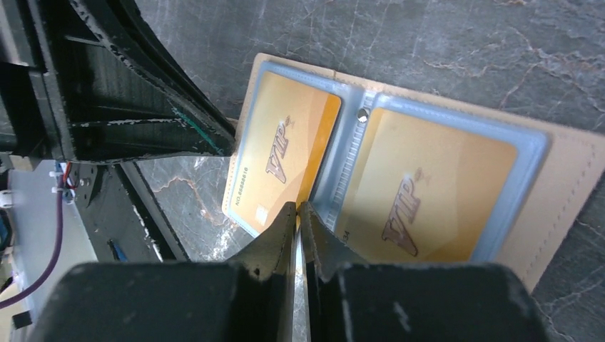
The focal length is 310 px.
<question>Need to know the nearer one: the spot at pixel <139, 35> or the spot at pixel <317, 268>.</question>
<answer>the spot at pixel <317, 268></answer>
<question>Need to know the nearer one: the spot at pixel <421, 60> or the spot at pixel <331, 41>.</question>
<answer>the spot at pixel <421, 60></answer>
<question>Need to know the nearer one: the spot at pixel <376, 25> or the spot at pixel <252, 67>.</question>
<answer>the spot at pixel <376, 25></answer>
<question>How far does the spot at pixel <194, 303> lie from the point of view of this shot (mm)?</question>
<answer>31 mm</answer>
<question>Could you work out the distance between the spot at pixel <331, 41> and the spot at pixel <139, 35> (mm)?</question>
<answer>92 mm</answer>
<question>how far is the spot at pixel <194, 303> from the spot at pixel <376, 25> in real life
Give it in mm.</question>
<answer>137 mm</answer>
